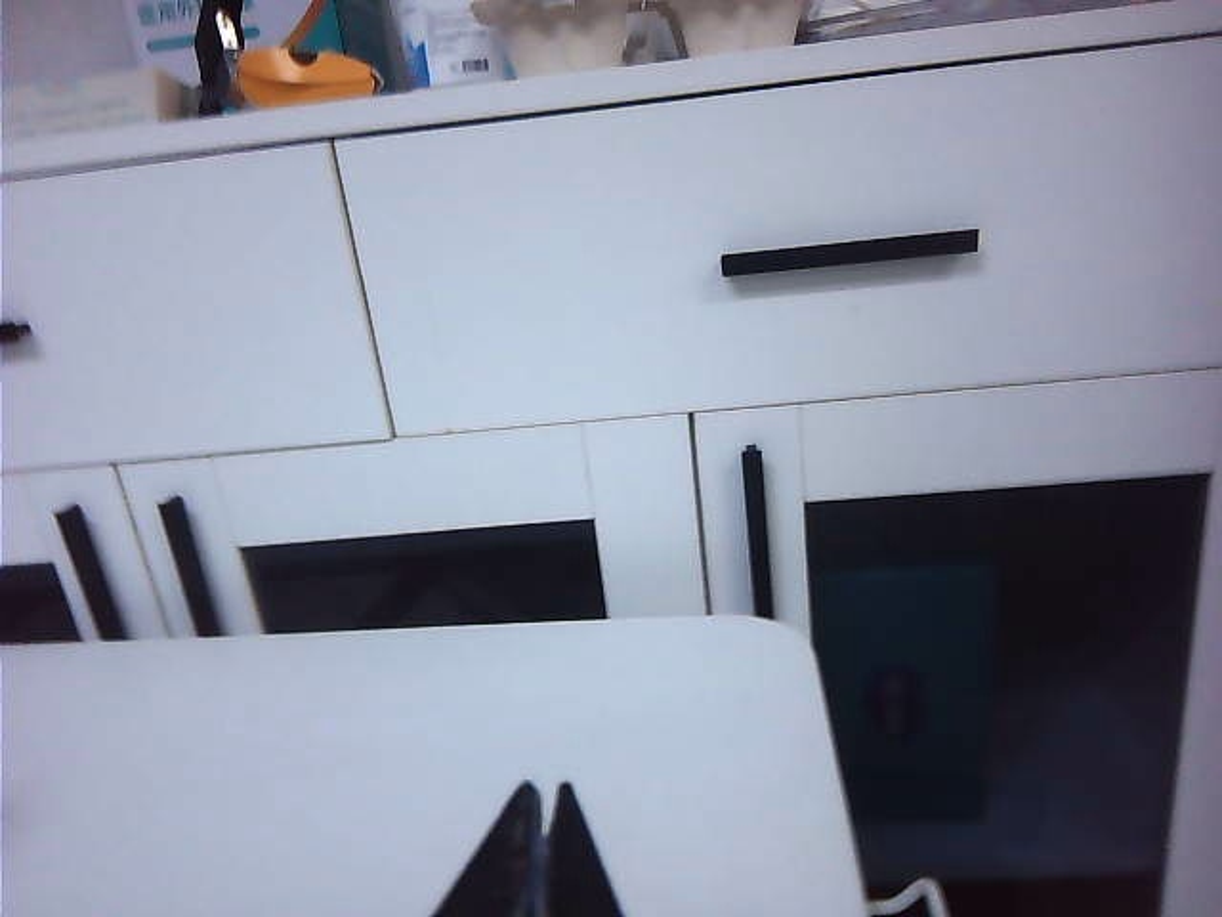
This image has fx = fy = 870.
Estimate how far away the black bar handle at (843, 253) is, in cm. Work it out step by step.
Physical size ≈ 14.8 cm
Endpoints: (721, 266), (978, 240)
Size in pixels = √((978 - 721)² + (266 - 240)²) = 258 px
Distance from the camera = focal length × physical size / size in pixels = 870 × 14.8 / 258 = 49.9 cm
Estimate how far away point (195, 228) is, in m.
0.55
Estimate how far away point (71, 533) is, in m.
0.61
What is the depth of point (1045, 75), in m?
0.48
